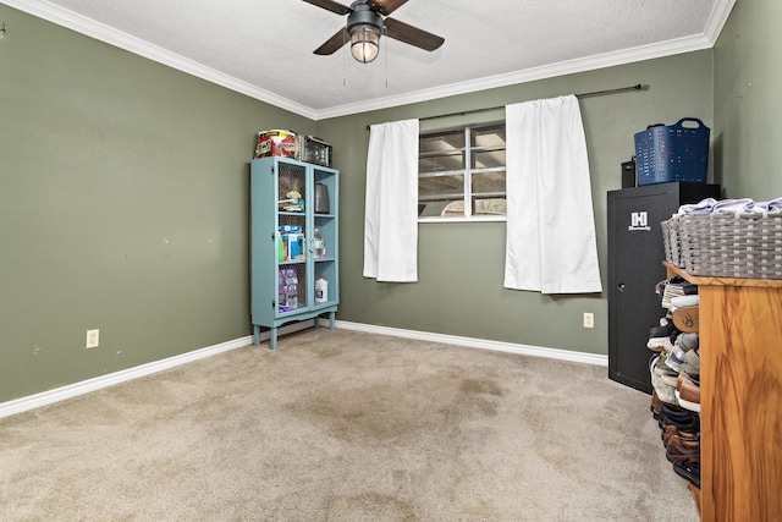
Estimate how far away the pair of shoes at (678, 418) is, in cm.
162.0
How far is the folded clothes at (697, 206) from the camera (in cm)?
144.5
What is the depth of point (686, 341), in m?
1.608
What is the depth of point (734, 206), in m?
1.321
